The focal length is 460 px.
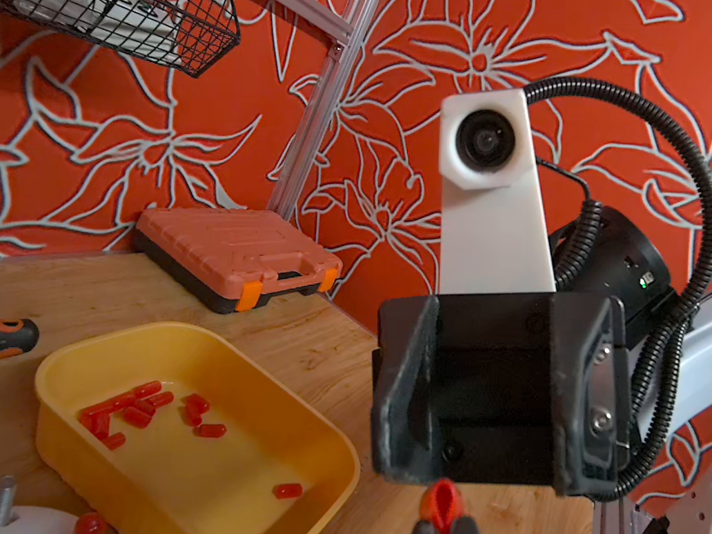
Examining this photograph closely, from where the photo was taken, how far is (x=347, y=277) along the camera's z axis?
3.014ft

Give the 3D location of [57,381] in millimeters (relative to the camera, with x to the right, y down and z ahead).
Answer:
(-223, 83, 405)

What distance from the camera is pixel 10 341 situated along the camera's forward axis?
46.0cm

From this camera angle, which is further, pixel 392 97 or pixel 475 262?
pixel 392 97

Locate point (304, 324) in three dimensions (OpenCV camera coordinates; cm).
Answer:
(-7.2, 8.3, 74.0)

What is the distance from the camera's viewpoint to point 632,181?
0.640 m

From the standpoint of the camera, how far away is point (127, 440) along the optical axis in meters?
0.439

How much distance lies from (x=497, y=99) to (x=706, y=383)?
0.224 m

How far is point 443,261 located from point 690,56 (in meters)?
0.649

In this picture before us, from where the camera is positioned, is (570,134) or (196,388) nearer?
(196,388)

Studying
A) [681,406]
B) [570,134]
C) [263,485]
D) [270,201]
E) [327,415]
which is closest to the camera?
[681,406]

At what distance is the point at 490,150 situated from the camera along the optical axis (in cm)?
18.3

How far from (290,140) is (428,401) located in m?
0.799

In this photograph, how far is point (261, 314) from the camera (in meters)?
0.714

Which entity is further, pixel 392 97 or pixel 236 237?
pixel 392 97

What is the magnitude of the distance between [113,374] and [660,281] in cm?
45.6

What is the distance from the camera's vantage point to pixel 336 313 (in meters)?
0.814

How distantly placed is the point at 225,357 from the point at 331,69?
57.1 centimetres

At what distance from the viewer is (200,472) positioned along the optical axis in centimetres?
43.7

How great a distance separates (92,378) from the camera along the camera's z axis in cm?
44.6

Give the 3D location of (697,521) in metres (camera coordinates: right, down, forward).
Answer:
(0.303, 0.214, 0.360)

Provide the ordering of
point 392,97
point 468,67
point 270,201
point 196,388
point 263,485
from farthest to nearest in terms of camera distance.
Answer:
1. point 270,201
2. point 392,97
3. point 468,67
4. point 196,388
5. point 263,485

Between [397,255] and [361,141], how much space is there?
20.8 cm
